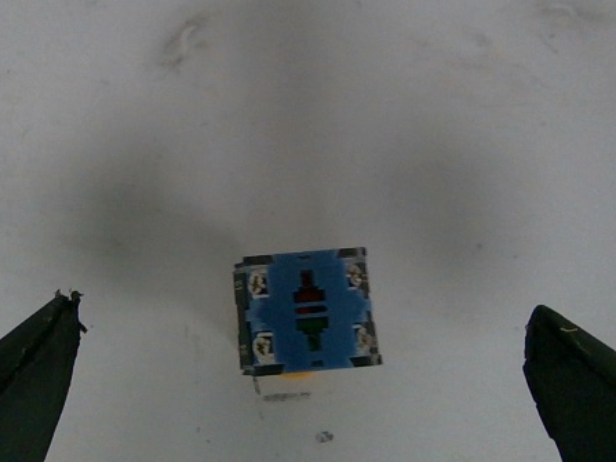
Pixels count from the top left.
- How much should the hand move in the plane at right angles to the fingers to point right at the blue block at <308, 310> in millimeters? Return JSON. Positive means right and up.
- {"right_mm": 6, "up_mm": -25}
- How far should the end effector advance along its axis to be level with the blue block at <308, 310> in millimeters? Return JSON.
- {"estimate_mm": 24}
